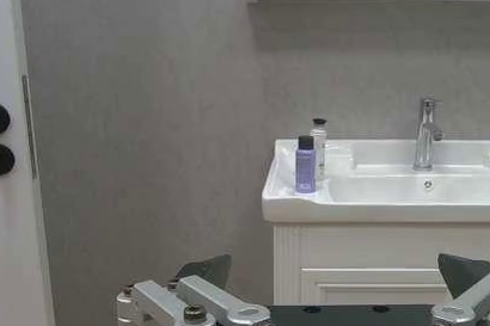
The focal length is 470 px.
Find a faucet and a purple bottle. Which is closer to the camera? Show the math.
Faucet: at (430, 133), depth ≈ 121.9 cm
Purple bottle: at (305, 153), depth ≈ 100.1 cm
Comparison: 100.1 < 121.9
Closer: purple bottle
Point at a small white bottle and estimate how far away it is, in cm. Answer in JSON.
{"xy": [318, 133], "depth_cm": 110.2}
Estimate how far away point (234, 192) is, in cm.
133.2
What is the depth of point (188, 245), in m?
1.361
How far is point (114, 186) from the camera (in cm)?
132.3
